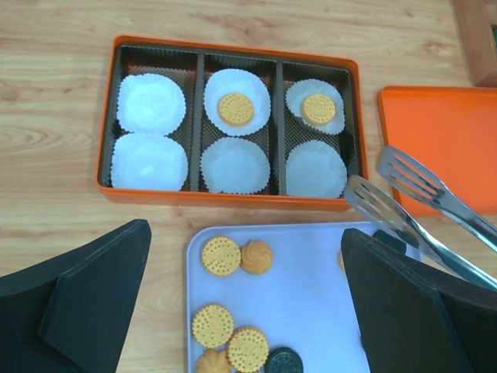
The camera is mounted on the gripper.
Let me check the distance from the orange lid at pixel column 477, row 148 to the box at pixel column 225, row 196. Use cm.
Close to 41.3 cm.
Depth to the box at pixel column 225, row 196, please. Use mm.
382 mm or so.
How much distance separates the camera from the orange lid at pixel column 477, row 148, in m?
0.516 m or so.
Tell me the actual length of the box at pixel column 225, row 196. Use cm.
Estimated 32.7 cm.
